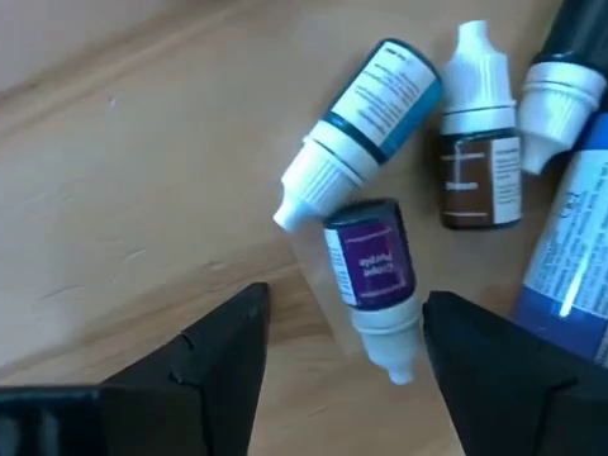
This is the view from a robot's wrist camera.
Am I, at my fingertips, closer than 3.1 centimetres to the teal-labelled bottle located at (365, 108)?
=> No
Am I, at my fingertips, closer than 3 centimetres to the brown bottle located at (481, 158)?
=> No
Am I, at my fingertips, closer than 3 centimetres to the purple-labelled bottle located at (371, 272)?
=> Yes
